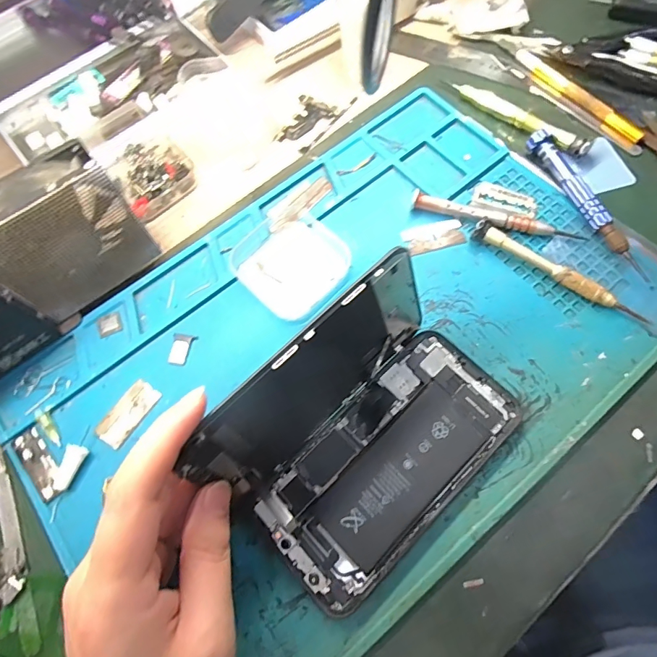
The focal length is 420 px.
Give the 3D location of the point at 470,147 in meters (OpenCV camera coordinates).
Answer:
(0.103, -0.131, 0.306)

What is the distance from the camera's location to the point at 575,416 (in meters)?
0.24

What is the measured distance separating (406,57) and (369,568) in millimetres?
370

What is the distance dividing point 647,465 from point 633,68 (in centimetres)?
28.8

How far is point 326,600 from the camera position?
8.23 inches

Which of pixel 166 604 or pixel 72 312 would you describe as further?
pixel 72 312

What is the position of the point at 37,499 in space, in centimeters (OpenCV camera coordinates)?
(-16.1, 9.4, 23.3)

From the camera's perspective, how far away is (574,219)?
0.28 m

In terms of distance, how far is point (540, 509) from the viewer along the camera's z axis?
0.23 metres

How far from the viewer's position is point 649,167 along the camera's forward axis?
0.30 metres

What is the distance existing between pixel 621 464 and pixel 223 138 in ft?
1.10

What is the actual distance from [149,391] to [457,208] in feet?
0.75

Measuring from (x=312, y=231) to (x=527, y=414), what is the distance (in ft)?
0.57

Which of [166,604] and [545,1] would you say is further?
[545,1]

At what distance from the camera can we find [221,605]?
0.17 metres

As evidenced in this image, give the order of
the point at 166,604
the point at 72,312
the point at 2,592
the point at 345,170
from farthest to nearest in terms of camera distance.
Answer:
the point at 345,170 → the point at 72,312 → the point at 2,592 → the point at 166,604

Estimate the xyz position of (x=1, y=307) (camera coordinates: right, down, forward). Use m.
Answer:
(-0.171, -0.011, 0.221)

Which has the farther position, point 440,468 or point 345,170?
point 345,170

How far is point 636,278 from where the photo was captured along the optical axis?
26.2cm

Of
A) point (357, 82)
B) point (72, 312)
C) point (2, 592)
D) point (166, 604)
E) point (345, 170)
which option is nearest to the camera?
point (166, 604)

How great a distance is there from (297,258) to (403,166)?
4.08 inches

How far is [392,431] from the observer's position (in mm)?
236

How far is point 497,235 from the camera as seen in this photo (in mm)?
268
